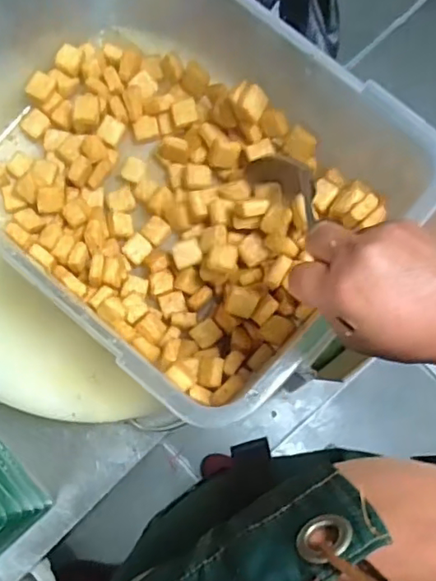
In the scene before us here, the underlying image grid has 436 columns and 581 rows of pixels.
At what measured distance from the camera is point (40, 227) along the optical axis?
55.0 centimetres

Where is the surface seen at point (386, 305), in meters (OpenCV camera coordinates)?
(0.095, 0.010, 0.331)

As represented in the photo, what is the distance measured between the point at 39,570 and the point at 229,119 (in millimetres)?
595

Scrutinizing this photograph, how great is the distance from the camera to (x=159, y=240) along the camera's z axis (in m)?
0.572

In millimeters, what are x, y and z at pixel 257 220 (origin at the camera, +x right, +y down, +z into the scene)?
(34, -60, 522)

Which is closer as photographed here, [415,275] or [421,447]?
[415,275]

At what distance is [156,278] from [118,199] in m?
0.094

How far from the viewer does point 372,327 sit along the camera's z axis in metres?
0.334

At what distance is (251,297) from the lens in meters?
0.505

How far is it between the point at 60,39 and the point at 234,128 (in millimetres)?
212

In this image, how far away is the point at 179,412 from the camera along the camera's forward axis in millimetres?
408

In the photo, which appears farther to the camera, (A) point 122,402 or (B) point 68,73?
(B) point 68,73

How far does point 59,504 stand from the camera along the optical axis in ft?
1.824

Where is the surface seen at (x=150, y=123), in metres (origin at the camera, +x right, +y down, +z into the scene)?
(-0.072, -0.168, 0.606)

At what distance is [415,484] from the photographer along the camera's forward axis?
0.242 m

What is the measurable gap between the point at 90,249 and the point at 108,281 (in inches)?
1.67

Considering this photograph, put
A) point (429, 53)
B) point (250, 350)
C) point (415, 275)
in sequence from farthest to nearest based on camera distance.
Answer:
1. point (429, 53)
2. point (250, 350)
3. point (415, 275)

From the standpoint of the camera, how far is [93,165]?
574 mm

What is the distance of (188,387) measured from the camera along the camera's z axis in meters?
0.483

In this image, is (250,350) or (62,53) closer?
(250,350)

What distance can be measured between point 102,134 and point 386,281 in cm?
36.7

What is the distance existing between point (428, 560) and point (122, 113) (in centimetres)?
51.2

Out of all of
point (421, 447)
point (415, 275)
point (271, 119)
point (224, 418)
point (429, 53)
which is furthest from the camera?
point (429, 53)
